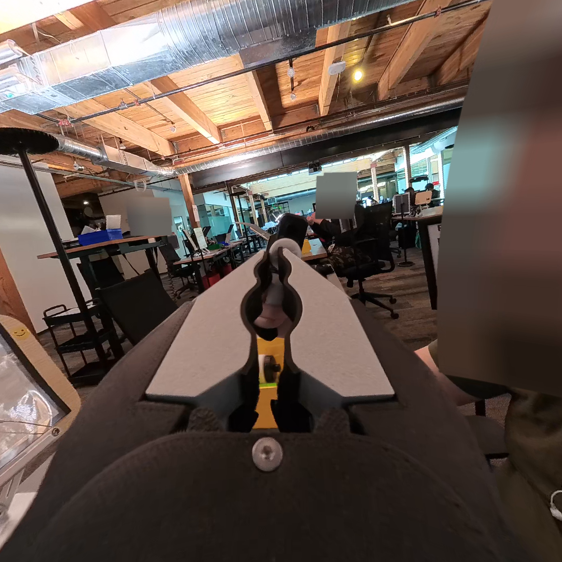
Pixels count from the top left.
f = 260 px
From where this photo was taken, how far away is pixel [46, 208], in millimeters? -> 1663 mm
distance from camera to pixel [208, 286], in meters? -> 4.75 m
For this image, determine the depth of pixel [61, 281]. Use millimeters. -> 4693 mm
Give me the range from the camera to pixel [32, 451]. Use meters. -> 0.37 m
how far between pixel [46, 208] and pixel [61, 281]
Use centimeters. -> 399 cm
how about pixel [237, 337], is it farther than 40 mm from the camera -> Yes
